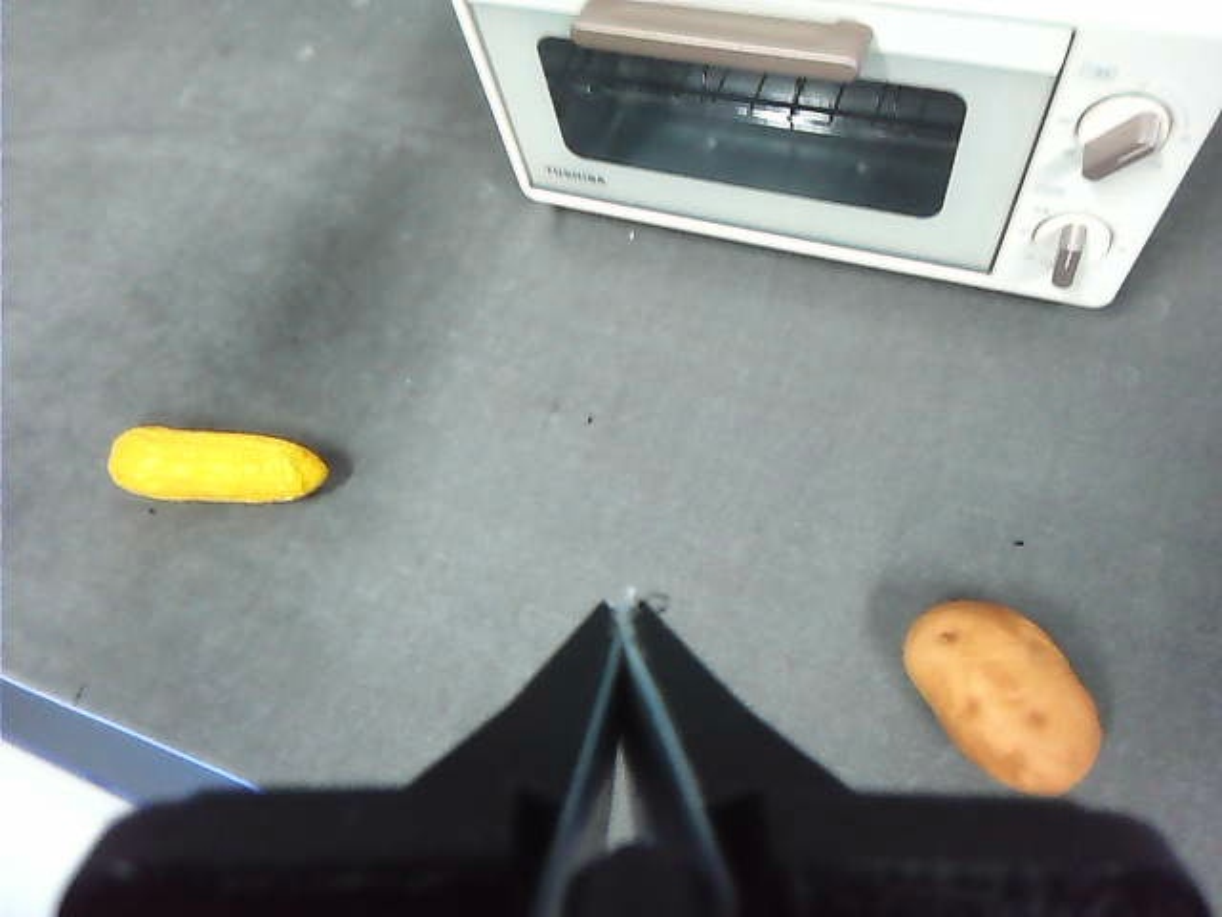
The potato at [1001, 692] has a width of 2.5 inches.
